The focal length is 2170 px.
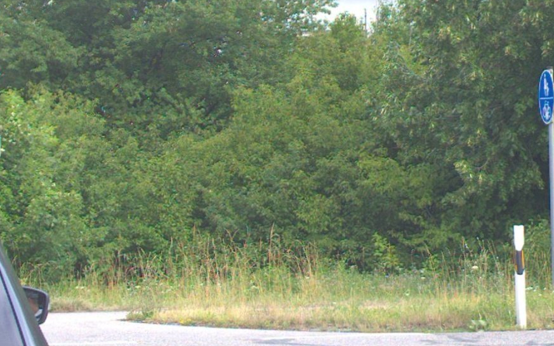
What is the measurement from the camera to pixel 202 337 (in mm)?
21073

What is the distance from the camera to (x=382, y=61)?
35.9 m

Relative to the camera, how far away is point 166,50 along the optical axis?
122ft

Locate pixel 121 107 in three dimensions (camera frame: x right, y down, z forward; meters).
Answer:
(-2.64, -1.10, 36.90)

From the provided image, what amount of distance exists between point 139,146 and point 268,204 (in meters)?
3.22

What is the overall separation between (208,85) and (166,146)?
1.72m

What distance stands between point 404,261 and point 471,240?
1014 millimetres

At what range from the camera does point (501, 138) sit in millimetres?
29809

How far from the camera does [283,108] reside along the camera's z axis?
34.3 m

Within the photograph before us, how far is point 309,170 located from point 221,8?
3573 millimetres

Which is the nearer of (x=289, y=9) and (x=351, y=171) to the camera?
(x=351, y=171)

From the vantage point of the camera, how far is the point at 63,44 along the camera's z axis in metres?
35.5

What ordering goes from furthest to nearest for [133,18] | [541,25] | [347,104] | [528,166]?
1. [133,18]
2. [347,104]
3. [528,166]
4. [541,25]

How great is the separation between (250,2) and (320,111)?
2.99m

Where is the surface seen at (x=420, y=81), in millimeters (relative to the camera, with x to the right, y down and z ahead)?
(2194, -1387, 33196)

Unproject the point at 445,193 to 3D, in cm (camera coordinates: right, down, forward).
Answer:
(241, 30, 3110)

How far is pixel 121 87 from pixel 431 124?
7464mm

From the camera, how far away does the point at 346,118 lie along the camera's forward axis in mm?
32863

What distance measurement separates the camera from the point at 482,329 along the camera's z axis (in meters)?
21.4

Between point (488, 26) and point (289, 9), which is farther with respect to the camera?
point (289, 9)

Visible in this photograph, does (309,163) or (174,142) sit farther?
(174,142)

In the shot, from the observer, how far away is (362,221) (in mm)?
32236

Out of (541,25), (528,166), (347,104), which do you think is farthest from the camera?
(347,104)
